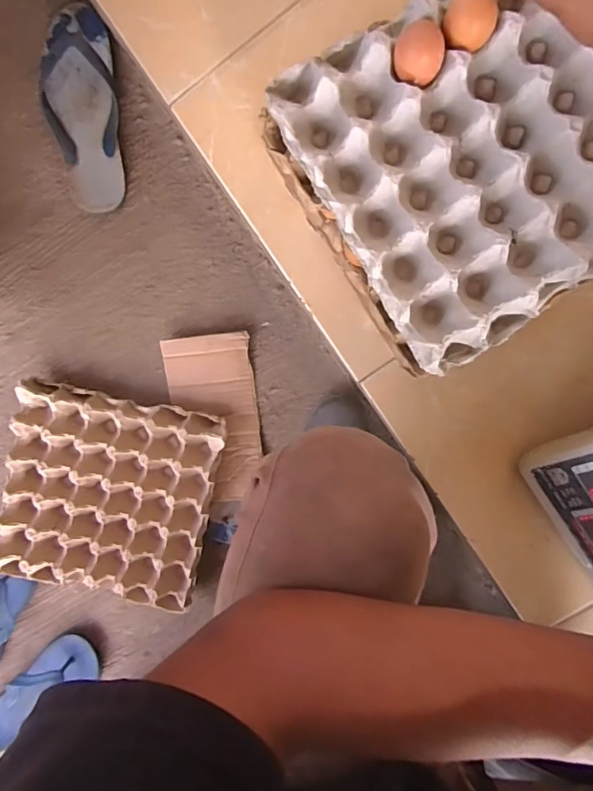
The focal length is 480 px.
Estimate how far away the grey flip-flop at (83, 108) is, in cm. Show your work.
Endpoints: (70, 3), (95, 213)
Real span ~ 29.4 cm
Apparent span = sqrt((95 - 70)**2 + (213 - 3)**2) = 211 px
Distance from the camera = focal length * real span / apparent span = 480 * 29.4 / 211 = 66.9 cm
